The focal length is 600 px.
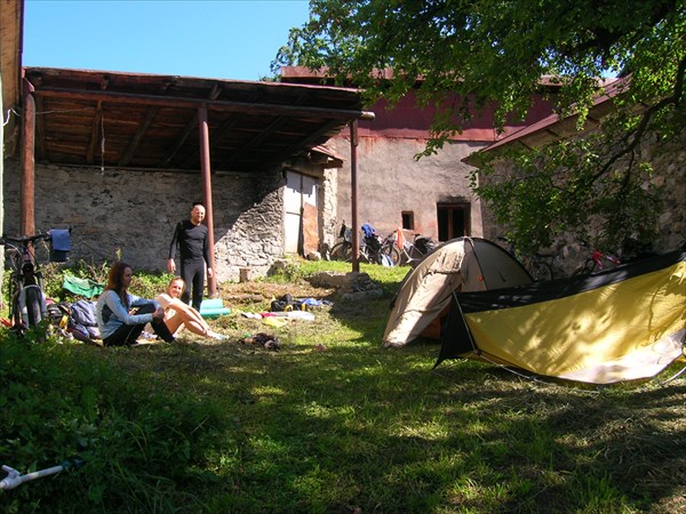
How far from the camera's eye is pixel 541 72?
211 inches

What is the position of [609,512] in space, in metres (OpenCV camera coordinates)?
(1.13, 1.08, 2.53)

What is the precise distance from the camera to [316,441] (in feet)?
10.8

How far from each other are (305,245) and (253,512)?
11.7 metres

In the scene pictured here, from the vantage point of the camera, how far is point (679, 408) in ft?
12.3

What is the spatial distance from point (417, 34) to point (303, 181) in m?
8.58

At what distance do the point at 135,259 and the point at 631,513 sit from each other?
36.1 ft

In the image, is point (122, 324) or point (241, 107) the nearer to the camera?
point (122, 324)

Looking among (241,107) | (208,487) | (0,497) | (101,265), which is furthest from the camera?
(101,265)

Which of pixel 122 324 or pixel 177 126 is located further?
pixel 177 126

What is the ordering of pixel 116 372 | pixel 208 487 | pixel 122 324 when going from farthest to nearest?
pixel 122 324, pixel 116 372, pixel 208 487

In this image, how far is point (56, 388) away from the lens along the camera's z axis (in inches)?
113

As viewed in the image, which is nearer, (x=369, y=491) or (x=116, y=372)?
(x=369, y=491)

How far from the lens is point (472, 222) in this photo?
1756 centimetres

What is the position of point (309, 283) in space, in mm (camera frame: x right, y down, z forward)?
(-643, 512, 11414)

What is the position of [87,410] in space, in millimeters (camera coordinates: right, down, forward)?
(-1123, 676, 2631)

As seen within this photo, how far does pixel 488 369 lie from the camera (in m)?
4.93

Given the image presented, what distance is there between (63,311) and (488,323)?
4.45 metres

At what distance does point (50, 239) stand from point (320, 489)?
12.6 ft

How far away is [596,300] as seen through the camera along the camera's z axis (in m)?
4.81

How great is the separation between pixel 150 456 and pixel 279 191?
1052cm

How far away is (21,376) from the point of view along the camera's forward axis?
9.29 feet

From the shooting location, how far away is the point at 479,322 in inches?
189
